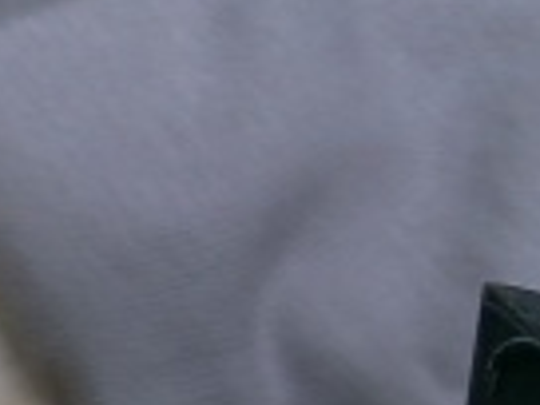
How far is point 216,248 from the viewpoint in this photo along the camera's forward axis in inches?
4.64

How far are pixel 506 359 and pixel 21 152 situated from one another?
0.068m

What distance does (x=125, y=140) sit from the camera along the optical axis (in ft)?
0.402

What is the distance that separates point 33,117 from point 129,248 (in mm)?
24

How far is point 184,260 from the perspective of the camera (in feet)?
0.379

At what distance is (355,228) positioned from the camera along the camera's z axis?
5.06 inches

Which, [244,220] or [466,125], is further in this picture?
[466,125]

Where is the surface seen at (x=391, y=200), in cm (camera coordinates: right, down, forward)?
(1.7, 0.0, 13.3)

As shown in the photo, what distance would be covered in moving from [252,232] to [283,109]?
0.023 meters

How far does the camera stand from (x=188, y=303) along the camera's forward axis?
113 mm

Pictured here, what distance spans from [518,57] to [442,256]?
0.043 metres

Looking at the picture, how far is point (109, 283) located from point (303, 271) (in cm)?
2.8

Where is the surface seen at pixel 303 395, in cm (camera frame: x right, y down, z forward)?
(0.4, 2.6, 11.6)

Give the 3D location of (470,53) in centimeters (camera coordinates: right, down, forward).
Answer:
(3.2, -2.4, 15.3)

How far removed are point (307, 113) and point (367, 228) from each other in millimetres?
20

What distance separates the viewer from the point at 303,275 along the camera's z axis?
12.2 centimetres

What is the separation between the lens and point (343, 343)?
0.119 m

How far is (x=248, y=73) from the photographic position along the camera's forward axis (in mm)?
136

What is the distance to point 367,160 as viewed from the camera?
0.443 ft
